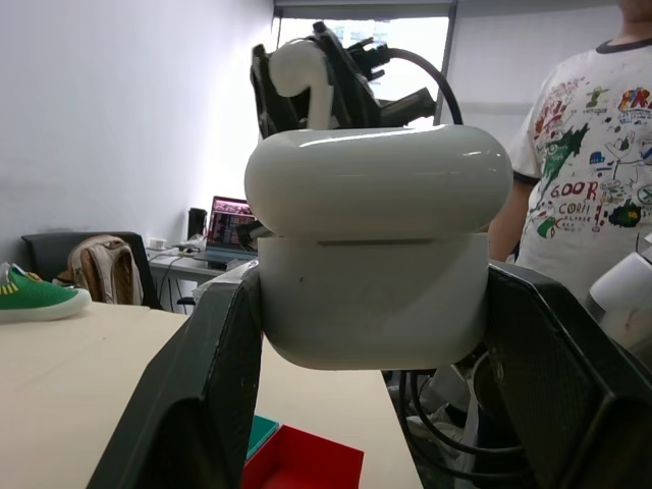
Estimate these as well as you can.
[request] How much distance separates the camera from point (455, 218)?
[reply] 79 mm
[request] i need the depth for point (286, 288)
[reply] 90 mm
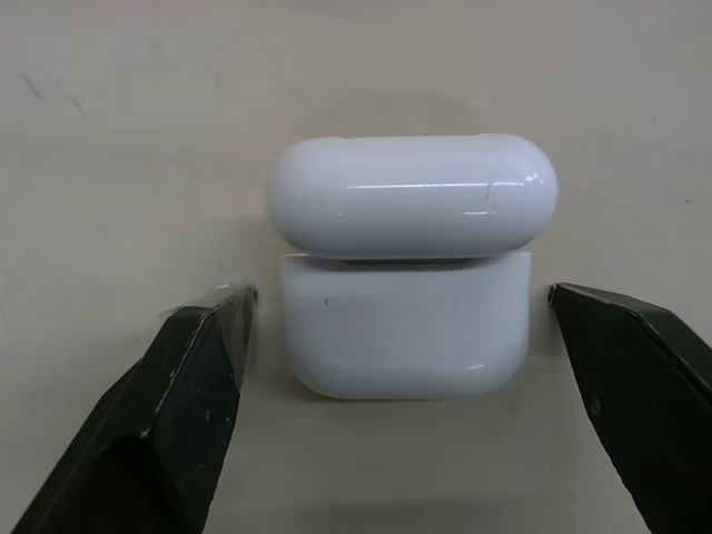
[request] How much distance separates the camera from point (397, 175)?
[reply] 69 mm
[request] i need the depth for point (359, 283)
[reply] 78 mm
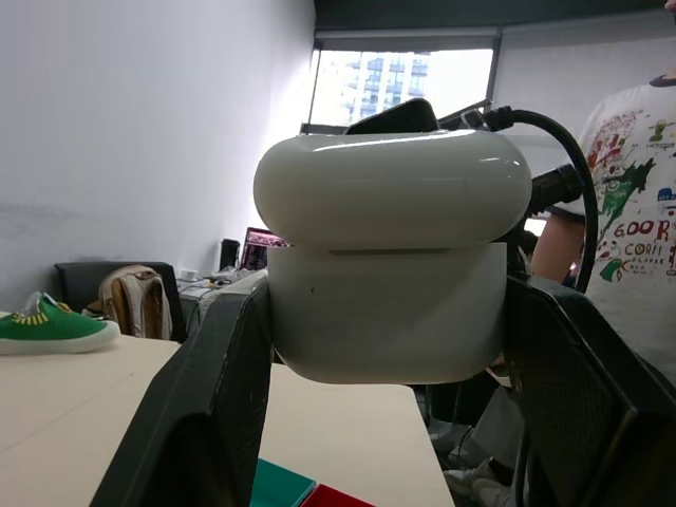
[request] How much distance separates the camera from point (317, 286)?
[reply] 89 mm
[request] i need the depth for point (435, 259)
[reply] 86 mm
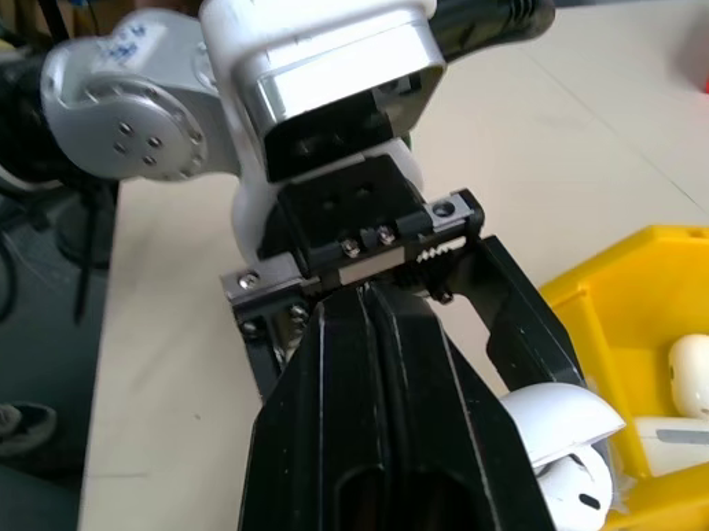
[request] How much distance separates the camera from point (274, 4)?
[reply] 102 mm
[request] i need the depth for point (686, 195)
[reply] 399 mm
